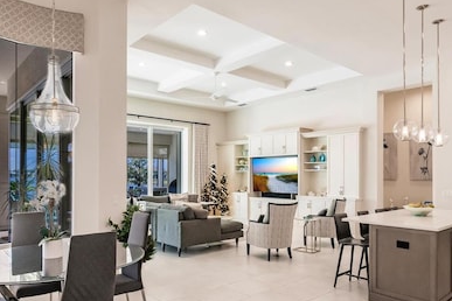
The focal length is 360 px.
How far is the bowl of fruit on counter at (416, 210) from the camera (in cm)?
429.7
